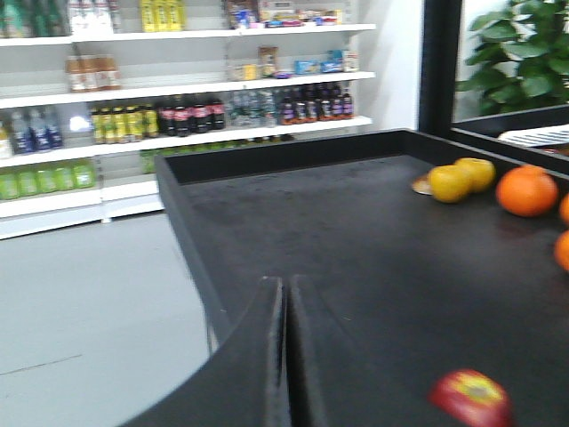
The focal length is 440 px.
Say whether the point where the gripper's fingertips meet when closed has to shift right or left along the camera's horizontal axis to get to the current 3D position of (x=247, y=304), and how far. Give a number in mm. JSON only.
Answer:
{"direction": "left", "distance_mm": 39}

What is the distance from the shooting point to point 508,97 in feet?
7.789

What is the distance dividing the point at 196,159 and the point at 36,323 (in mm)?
1082

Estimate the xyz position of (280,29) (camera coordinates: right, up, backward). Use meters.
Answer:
(-0.012, 0.993, -2.578)

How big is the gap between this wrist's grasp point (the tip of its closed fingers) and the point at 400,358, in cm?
42.0

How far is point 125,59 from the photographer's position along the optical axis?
2.600 meters

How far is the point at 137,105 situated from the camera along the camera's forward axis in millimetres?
2597

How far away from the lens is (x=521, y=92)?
232.3cm

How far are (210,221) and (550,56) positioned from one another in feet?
7.119

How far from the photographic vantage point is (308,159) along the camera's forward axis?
1171 mm

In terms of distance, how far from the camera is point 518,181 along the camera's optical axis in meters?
0.824

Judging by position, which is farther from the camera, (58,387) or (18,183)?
(18,183)

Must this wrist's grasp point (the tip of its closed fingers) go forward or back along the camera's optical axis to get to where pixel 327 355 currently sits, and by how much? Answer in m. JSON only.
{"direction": "back", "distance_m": 0.041}

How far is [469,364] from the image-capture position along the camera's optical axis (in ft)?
1.579

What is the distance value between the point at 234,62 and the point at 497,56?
1569 millimetres

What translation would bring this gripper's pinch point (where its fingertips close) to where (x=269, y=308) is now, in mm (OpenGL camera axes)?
(-3, 6, 23)

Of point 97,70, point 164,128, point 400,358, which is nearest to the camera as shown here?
point 400,358

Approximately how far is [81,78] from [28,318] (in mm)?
1319

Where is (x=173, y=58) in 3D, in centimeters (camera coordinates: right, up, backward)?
(-66.4, 86.6, -270.2)

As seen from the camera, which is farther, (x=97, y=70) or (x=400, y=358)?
(x=97, y=70)

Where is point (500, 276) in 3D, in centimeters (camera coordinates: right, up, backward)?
(31.8, -11.1, -64.6)

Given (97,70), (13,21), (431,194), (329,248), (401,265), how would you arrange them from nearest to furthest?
(401,265), (329,248), (431,194), (13,21), (97,70)

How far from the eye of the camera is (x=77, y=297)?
180.7cm

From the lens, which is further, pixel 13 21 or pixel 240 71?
pixel 240 71

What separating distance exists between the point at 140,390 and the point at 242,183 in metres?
0.745

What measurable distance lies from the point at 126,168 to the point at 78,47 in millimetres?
746

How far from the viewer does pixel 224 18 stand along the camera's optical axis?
8.962ft
